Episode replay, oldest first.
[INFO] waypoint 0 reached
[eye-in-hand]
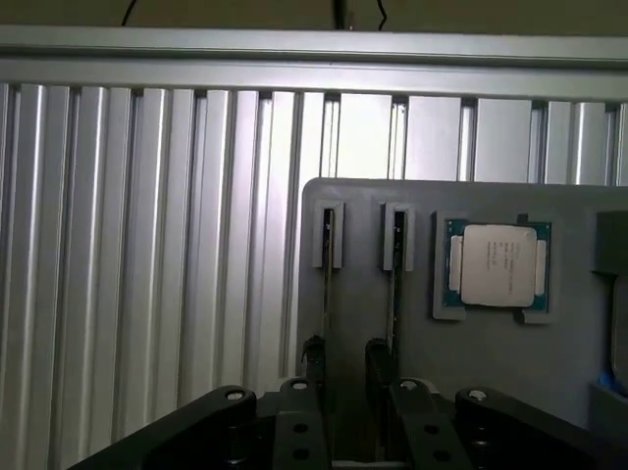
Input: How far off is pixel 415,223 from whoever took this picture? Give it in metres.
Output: 0.215 m
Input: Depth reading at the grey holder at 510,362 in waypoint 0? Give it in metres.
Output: 0.211 m
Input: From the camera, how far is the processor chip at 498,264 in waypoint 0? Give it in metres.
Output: 0.199 m
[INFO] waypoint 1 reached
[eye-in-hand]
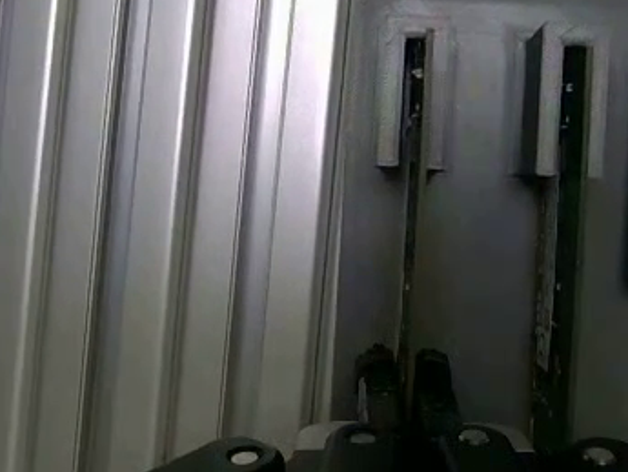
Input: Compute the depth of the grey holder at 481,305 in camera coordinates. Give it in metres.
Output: 0.188 m
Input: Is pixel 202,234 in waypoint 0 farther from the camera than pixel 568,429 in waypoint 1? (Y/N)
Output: Y
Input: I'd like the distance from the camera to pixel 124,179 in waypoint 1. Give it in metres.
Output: 0.203 m
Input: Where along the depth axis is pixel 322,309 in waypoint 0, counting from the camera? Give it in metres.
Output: 0.219 m
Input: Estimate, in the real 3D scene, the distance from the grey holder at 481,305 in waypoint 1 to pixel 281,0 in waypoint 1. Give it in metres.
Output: 0.098 m
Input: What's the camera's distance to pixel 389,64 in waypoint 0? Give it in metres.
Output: 0.228 m
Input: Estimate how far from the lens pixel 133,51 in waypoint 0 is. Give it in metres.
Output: 0.234 m
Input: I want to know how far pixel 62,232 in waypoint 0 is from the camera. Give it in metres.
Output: 0.238 m
